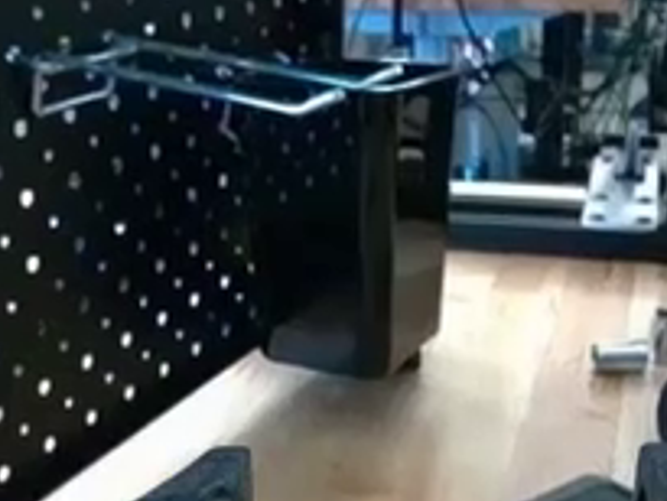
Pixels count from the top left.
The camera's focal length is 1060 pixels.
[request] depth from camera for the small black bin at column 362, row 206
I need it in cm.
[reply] 45.4cm
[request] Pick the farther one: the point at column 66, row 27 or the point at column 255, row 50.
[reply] The point at column 255, row 50
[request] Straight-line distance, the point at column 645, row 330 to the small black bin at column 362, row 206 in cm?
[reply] 22.6cm
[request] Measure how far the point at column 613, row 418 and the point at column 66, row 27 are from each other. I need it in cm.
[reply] 29.8cm
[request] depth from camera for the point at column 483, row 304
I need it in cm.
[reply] 64.2cm
